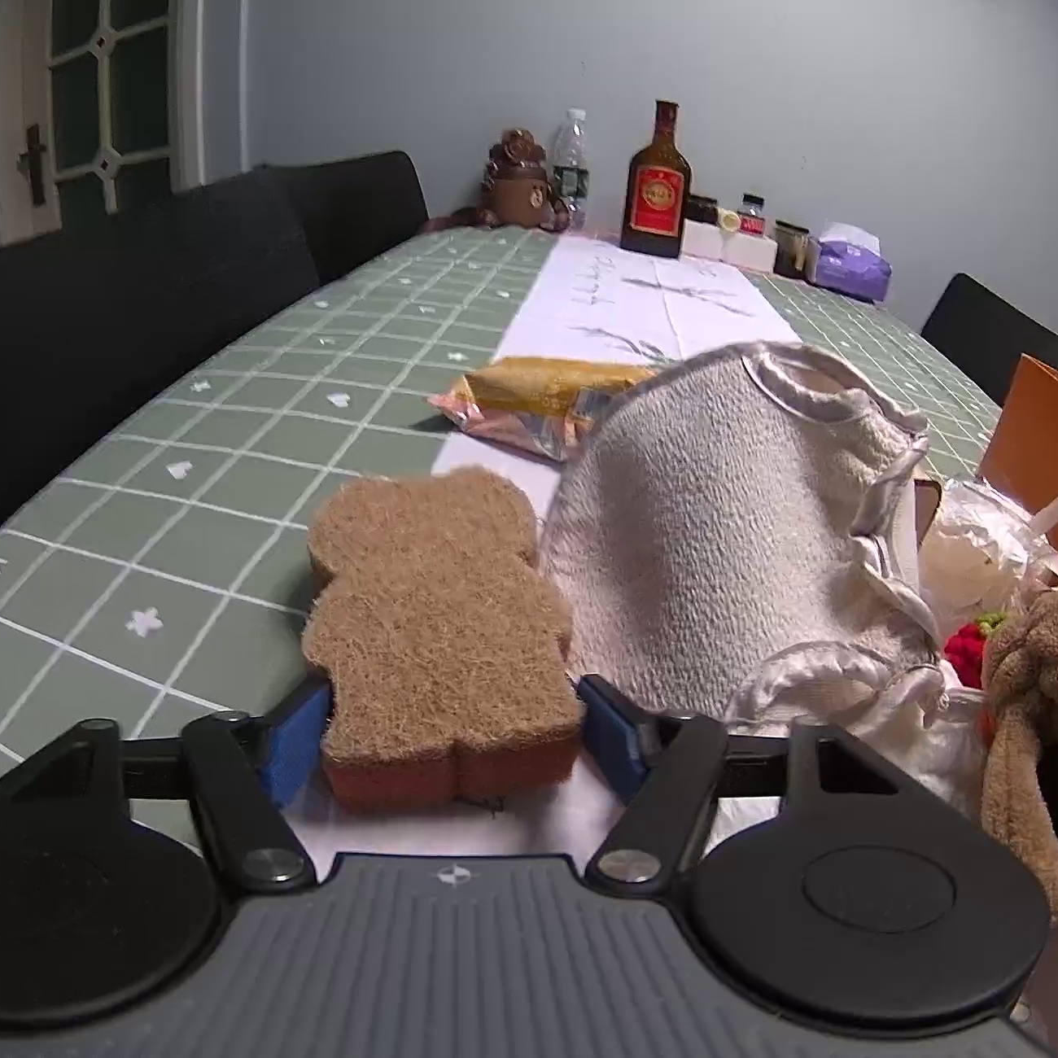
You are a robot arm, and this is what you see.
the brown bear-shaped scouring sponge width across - 7.3 cm
